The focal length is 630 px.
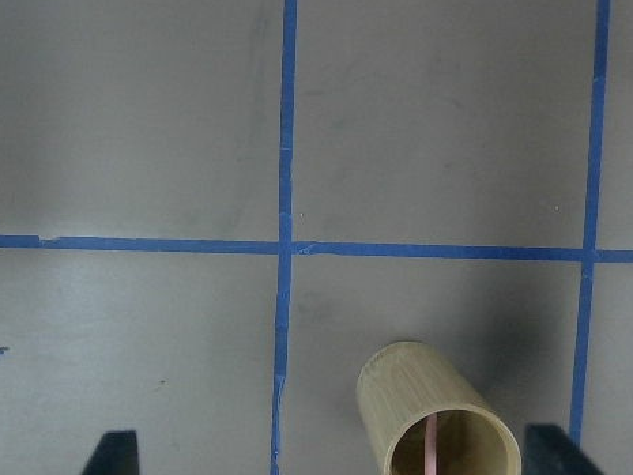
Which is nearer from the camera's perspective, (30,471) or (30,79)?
(30,79)

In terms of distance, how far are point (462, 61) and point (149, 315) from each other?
31.0 centimetres

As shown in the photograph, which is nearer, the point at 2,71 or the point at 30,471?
the point at 2,71

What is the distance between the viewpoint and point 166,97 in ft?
1.55

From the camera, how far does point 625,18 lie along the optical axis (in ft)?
1.60

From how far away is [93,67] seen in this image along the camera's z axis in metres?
0.47

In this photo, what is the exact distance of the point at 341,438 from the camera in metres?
0.51

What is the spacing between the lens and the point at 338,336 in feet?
1.65

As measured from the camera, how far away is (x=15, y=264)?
48.0 cm

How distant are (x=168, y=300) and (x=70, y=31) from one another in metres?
0.22

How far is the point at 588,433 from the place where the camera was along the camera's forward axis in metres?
0.53

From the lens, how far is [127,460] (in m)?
0.13

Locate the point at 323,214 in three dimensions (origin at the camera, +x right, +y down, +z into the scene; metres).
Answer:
(0.005, -0.018, 0.491)

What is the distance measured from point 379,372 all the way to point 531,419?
0.466 feet

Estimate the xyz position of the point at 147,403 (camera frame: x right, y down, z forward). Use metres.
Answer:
(-0.134, 0.132, 0.500)

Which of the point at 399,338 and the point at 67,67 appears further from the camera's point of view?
the point at 399,338

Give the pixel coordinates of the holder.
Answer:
(440, 438)

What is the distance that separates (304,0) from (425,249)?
8.34 inches
